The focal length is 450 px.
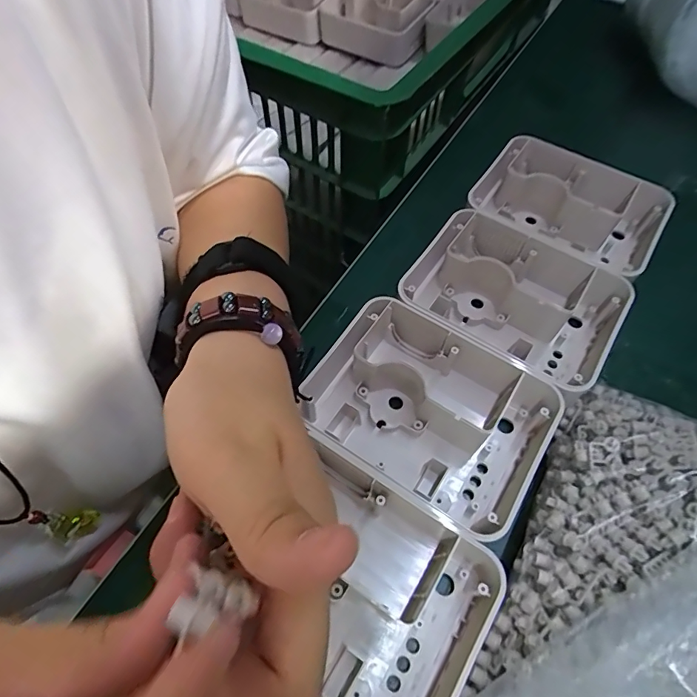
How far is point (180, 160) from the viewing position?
0.23m

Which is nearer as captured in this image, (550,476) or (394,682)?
(394,682)

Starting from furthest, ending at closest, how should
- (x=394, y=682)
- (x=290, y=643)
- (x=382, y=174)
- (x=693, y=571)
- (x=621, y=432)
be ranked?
(x=382, y=174) > (x=621, y=432) > (x=394, y=682) > (x=693, y=571) > (x=290, y=643)

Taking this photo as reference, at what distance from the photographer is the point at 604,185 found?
1.141 ft

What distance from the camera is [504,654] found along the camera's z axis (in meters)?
0.19

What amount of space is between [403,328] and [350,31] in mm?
474

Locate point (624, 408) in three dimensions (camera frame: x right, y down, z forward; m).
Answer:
(0.154, 0.033, 0.252)

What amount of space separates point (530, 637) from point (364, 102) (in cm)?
34.5

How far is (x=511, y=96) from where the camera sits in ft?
1.55

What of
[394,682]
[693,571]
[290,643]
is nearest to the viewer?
[290,643]

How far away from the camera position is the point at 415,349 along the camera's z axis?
297 mm

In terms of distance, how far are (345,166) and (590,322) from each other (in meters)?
0.24

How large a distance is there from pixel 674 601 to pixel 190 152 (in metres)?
0.29

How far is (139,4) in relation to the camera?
0.554 ft

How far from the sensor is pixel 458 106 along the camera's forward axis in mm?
461

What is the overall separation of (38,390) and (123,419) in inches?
1.83

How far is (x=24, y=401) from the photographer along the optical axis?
0.16 metres

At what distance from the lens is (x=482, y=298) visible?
318mm

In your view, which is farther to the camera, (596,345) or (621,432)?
(596,345)

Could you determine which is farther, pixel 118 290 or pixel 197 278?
pixel 197 278

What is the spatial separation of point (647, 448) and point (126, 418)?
0.25 m

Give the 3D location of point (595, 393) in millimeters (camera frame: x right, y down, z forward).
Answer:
(149, 27, 270)

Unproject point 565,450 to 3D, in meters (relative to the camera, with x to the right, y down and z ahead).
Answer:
(0.121, 0.056, 0.249)
